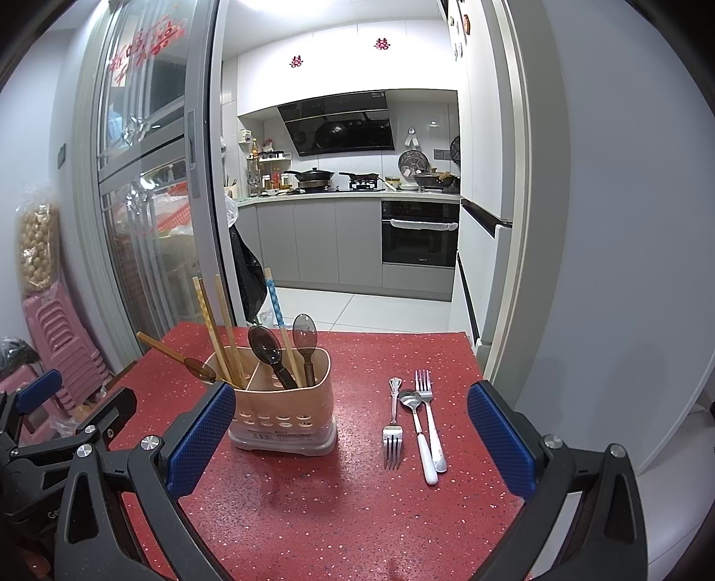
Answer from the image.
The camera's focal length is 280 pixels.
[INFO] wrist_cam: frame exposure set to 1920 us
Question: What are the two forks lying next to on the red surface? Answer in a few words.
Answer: A spoon with a white handle

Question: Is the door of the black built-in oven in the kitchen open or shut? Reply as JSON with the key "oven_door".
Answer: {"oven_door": "shut"}

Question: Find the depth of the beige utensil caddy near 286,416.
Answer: 293 mm

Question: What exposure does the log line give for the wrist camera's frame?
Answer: The log gives an exposure of 1920 us.

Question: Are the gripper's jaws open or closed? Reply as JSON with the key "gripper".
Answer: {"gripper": "open"}

